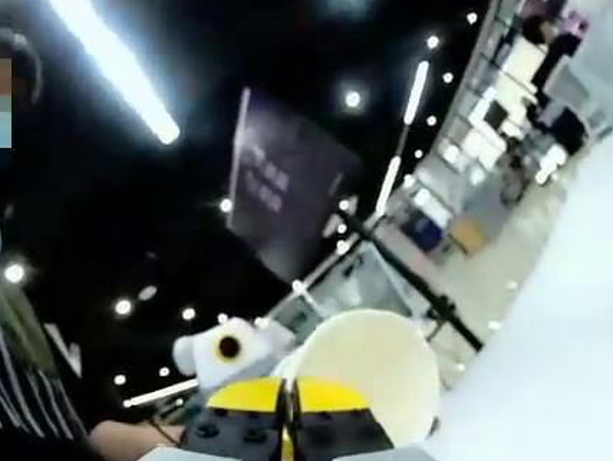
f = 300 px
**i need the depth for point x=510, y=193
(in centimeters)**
I'd say 440.6 centimeters.

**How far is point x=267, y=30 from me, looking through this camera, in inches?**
That's 82.1 inches.

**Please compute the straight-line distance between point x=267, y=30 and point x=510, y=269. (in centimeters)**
My estimate is 369.9 centimeters.

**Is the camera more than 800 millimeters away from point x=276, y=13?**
yes

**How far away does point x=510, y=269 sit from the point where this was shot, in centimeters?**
Point x=510, y=269 sits about 318.3 centimeters away.

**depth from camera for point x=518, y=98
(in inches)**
I'd estimate 157.4 inches.

